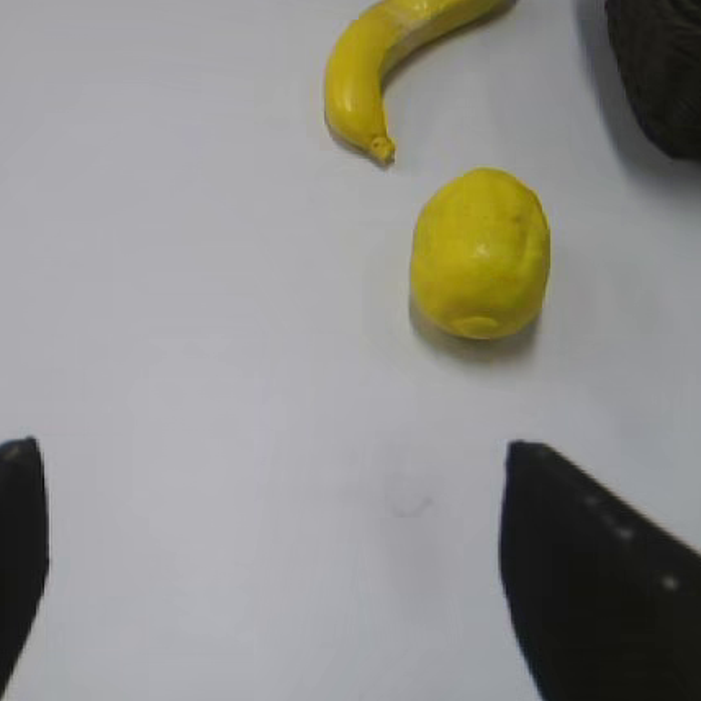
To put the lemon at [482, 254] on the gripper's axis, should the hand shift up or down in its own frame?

down

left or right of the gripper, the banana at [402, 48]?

right

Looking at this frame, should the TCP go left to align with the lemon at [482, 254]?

nope

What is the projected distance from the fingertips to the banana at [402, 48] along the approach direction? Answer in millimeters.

~404 mm

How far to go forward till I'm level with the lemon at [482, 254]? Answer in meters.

~0.231 m

